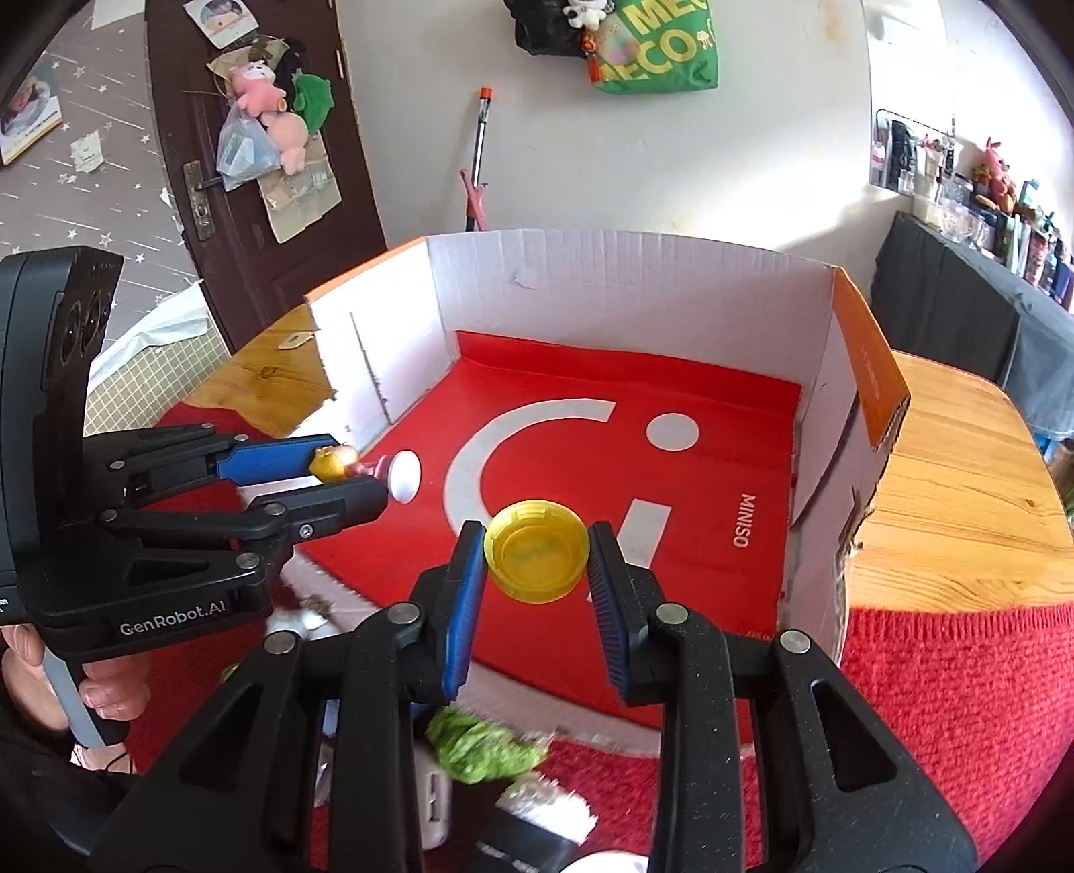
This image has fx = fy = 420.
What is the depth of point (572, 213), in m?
1.20
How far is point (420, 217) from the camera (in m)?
1.45
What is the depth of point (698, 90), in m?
0.71
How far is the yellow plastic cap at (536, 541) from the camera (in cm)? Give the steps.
Physical size ≈ 3.1 cm
Edge pixels: (536, 499), (536, 604)
Size in the image = 604 − 499 = 105 px
Depth = focal length × physical size ÷ size in the image = 420 × 3.1 ÷ 105 = 12.4 cm
